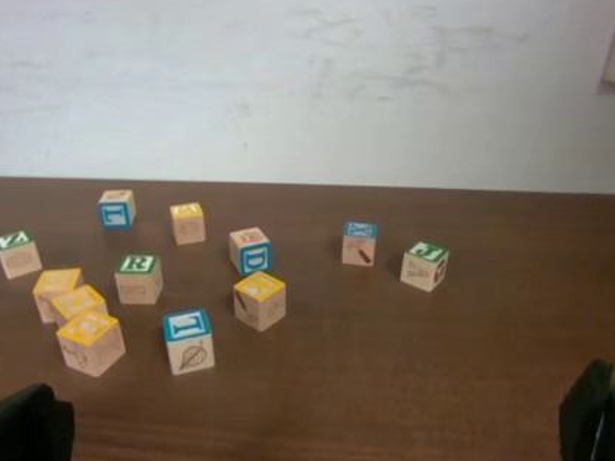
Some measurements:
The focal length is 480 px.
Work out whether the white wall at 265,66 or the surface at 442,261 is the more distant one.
the white wall at 265,66
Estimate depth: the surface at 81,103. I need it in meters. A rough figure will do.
0.58 meters
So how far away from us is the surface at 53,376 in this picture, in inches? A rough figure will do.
13 inches
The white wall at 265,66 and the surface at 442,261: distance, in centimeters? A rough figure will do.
31 centimeters
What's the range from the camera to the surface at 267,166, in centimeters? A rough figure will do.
62 centimeters
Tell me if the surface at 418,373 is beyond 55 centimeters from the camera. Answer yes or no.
no
